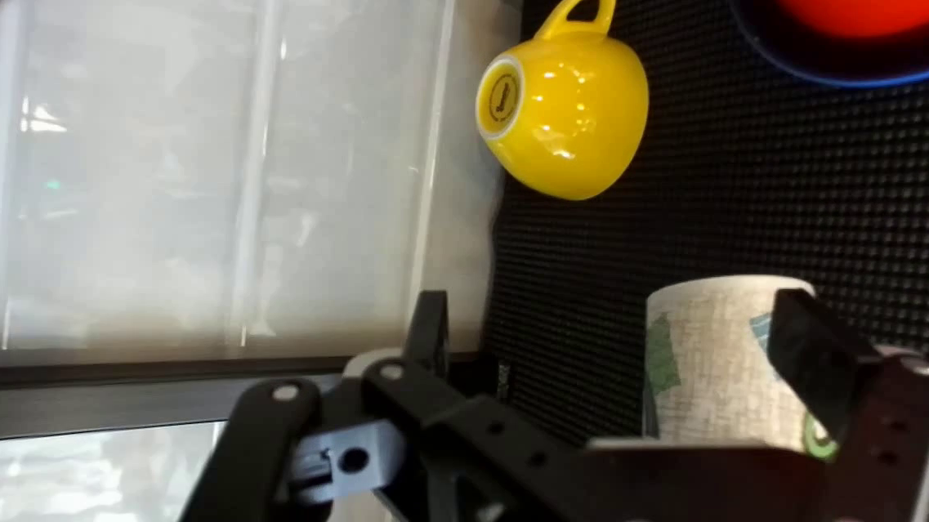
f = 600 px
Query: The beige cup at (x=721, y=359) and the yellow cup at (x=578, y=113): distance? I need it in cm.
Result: 14.6 cm
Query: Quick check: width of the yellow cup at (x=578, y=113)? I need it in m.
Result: 0.090 m
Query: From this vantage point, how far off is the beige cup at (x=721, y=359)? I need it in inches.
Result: 7.6 in
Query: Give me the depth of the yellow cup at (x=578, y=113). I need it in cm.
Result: 29.5 cm
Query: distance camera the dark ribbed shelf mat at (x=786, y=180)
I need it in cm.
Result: 24.1 cm
